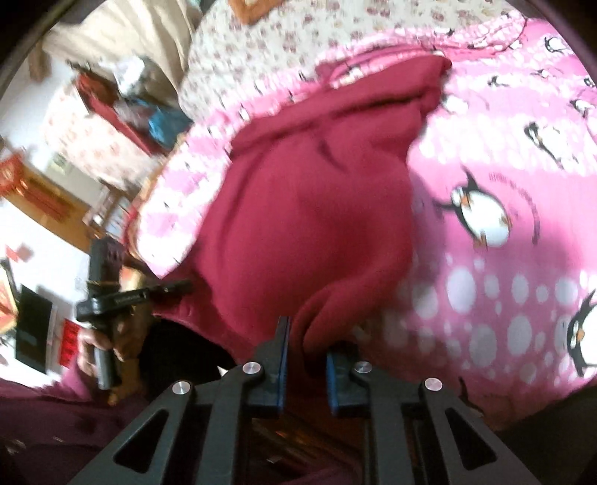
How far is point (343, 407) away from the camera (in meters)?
0.064

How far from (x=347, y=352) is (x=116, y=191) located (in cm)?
180.1

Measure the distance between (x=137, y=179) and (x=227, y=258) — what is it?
1.645m

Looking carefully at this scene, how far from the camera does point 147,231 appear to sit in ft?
1.803

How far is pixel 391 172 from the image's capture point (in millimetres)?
142

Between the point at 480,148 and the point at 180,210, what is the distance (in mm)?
634

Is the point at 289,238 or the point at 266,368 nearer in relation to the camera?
the point at 266,368

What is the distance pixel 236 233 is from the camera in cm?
26.8

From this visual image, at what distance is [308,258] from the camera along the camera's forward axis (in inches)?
6.83

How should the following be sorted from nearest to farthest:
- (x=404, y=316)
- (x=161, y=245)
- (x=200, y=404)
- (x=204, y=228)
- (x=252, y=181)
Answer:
(x=200, y=404) < (x=404, y=316) < (x=252, y=181) < (x=204, y=228) < (x=161, y=245)

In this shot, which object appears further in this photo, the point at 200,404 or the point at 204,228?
the point at 204,228

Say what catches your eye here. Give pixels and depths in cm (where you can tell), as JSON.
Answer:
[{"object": "sheet", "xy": [261, 49]}, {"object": "garment", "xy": [310, 224], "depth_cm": 18.1}, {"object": "blanket", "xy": [504, 299]}]

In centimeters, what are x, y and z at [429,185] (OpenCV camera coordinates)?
(9.0, -5.5, 13.7)

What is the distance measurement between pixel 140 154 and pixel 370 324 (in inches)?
68.57

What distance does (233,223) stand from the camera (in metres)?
0.284

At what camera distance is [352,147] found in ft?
0.601

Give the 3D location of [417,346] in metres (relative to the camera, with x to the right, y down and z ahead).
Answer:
(0.070, 0.049, 0.120)

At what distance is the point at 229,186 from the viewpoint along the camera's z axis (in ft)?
1.067
